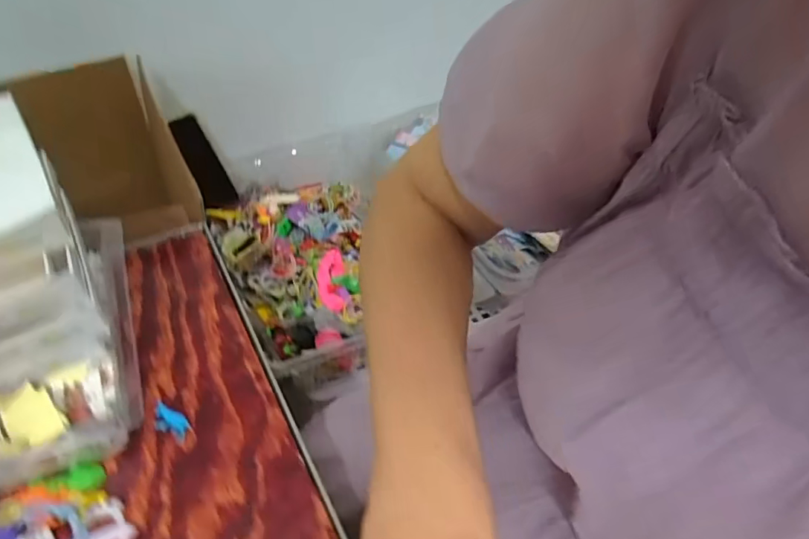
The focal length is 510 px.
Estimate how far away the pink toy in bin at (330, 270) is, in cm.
74.7
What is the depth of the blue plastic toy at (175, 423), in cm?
37.7
